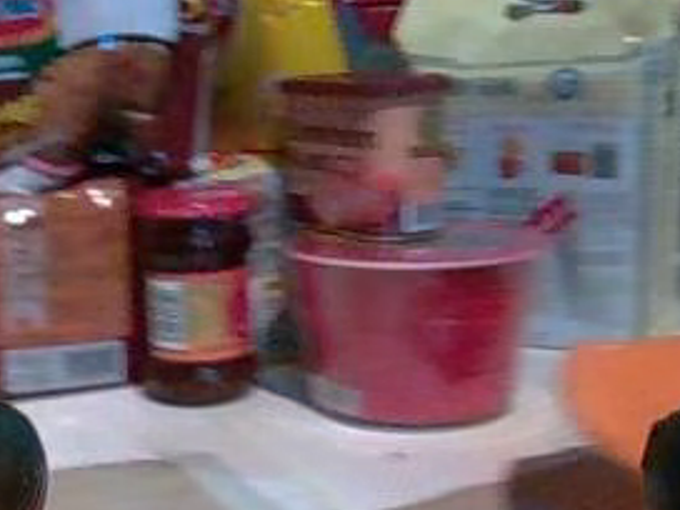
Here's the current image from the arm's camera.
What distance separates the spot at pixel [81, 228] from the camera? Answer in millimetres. around 509 mm
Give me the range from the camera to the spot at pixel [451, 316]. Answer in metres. around 0.461 m
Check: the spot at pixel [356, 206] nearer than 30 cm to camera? no
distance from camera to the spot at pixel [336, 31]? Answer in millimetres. around 592 mm
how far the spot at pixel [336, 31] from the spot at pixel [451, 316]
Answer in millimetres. around 209 mm
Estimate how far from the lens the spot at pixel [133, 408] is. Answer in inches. around 19.8 in
